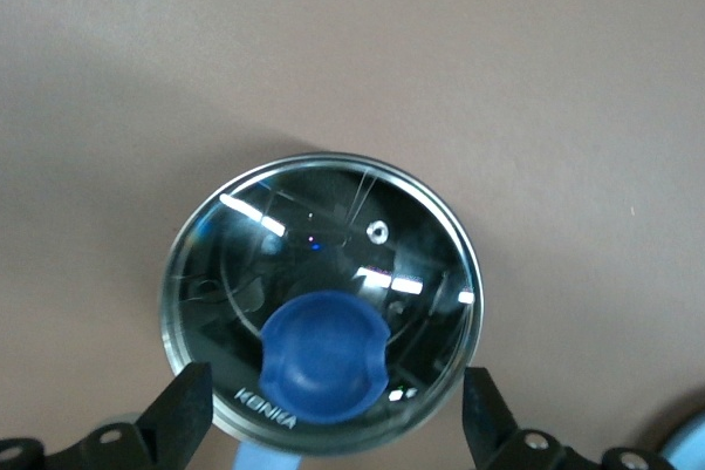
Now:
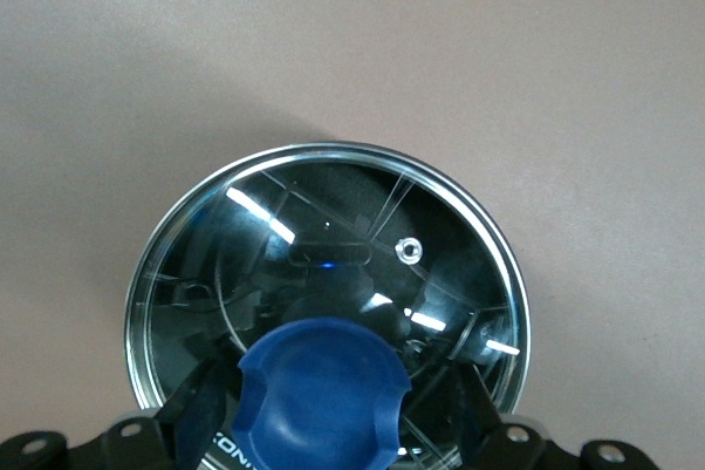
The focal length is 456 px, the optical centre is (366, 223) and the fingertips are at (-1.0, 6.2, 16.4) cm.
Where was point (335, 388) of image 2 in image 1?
[334, 343]
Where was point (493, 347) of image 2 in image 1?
[459, 300]
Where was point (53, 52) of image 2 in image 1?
[51, 98]
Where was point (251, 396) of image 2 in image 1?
[272, 357]
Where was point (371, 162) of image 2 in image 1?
[340, 166]
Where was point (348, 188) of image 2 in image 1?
[324, 183]
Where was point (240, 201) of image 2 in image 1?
[234, 206]
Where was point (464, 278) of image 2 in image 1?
[424, 248]
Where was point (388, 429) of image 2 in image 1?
[377, 368]
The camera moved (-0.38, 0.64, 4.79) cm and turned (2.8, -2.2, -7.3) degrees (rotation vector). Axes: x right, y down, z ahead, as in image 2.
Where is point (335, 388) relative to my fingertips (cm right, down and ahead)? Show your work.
In image 1: (334, 343)
Lens distortion: small
Corrected for the turn = (334, 343) rotated by (-2.8, 2.2, 7.3) degrees = (335, 363)
Parallax in y = 363 − 388 = -25 px
Pixels from centre = 363 − 223 = 140 px
Depth = (focal length × move down − pixels from centre × move ahead) / parallax = (456 × 0.64 − 140 × 4.79) / (-25) = (291.84 − 670.6) / (-25) = -378.76 / (-25) = 15.2 cm
Right of the camera = (x − centre x) × depth / focal length = (335 − 366) × 15.2 / 456 = -1.0 cm
Down from the camera = (y − centre y) × depth / focal length = (388 − 223) × 15.2 / 456 = 5.5 cm
Offset = (right, down, depth) − fingertips = (-1.0, 5.5, 15.2) − (-1.0, 6.2, 16.4) = (0.0, -0.7, -1.2) cm
Would closing now pinch that exact spot? yes
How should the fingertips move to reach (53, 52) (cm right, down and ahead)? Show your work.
In image 1: (51, 98)
Lens distortion: small
Corrected for the turn = (51, 98) rotated by (-2.8, 2.2, 7.3) degrees = (96, 88)
Parallax in x = 96 − 53 = 43 px
Pixels from centre = 96 − 366 = -270 px
Depth = (focal length × move right − pixels from centre × move ahead) / parallax = (456 × (-0.38) − (-270) × 4.79) / 43 = (-173.28 − (-1293.3)) / 43 = 1120.02 / 43 = 26.0 cm
Right of the camera ≈ -18.1 cm
Down from the camera ≈ -9.9 cm
Offset = (right, down, depth) − fingertips = (-18.1, -9.9, 26.0) − (-1.0, 6.2, 16.4) = (-17.1, -16.1, 9.6) cm
Would closing now pinch that exact spot? no
